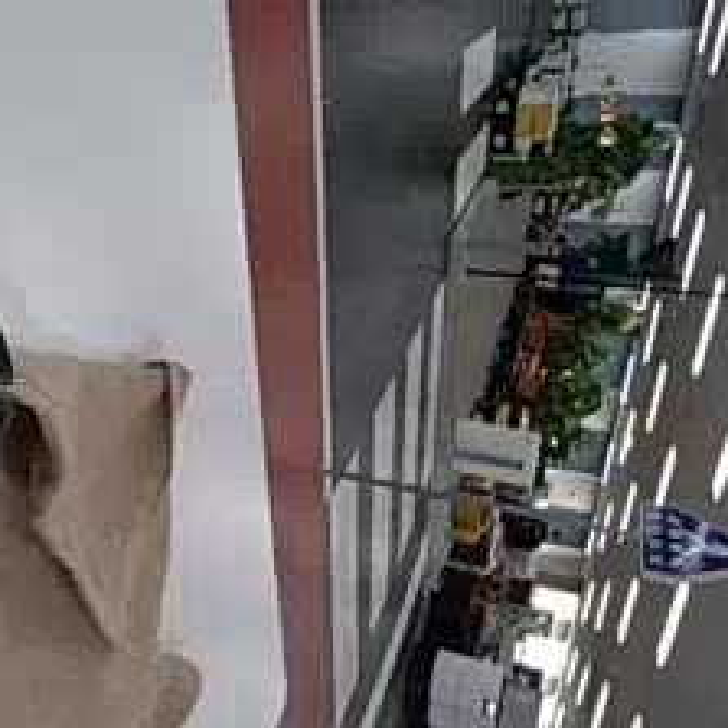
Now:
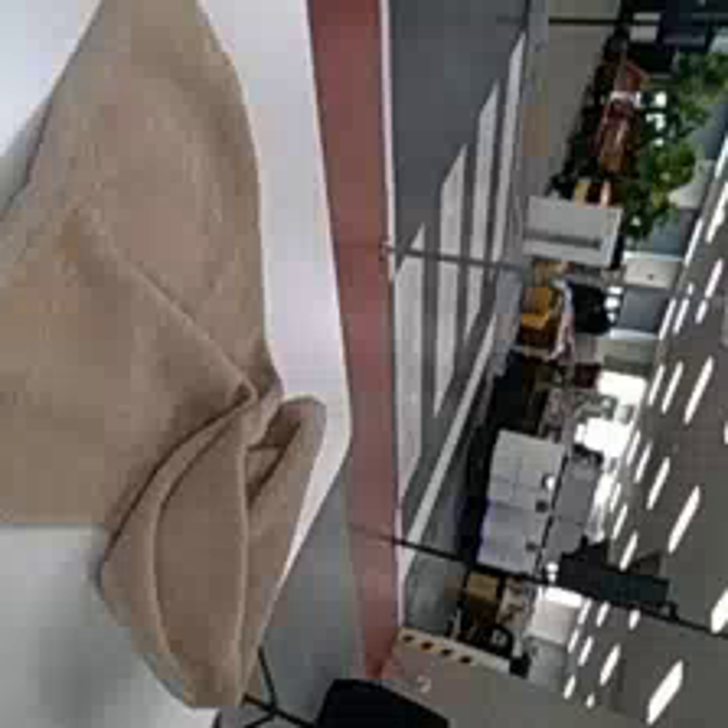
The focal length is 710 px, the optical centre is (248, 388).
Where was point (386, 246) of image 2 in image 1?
[322, 466]
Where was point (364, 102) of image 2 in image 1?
[302, 339]
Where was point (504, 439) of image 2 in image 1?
[442, 660]
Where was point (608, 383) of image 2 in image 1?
[542, 598]
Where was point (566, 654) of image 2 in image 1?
out of view
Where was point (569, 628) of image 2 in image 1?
out of view
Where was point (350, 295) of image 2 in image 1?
[288, 515]
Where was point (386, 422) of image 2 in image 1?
[323, 643]
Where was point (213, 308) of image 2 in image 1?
[160, 608]
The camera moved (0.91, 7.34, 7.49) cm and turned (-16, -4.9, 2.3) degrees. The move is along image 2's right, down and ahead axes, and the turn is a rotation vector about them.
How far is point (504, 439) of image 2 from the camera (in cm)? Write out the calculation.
In image 1: (442, 660)
Lens distortion: small
Corrected for the turn = (442, 660) rotated by (16, 4.9, -2.3) degrees = (501, 445)
Disparity in y = 445 − 439 = 6 px, too small to triangulate
Estimated depth ≈ 832.8 cm
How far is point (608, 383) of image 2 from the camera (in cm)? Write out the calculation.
In image 1: (542, 598)
Lens distortion: small
Corrected for the turn = (542, 598) rotated by (16, 4.9, -2.3) degrees = (607, 385)
Disparity in y = 385 − 383 = 2 px, too small to triangulate
Estimated depth ≈ 964.0 cm
